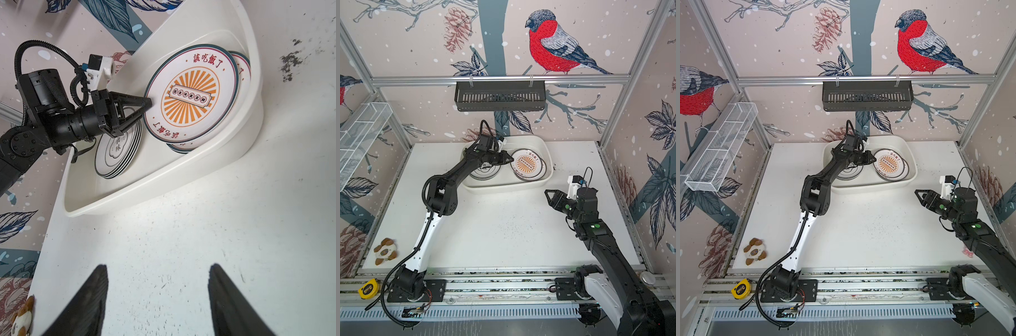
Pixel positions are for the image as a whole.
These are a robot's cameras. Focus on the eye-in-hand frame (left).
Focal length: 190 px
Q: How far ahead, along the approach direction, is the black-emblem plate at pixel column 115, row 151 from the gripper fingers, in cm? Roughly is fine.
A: 39 cm
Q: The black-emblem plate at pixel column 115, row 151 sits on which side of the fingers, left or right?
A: left
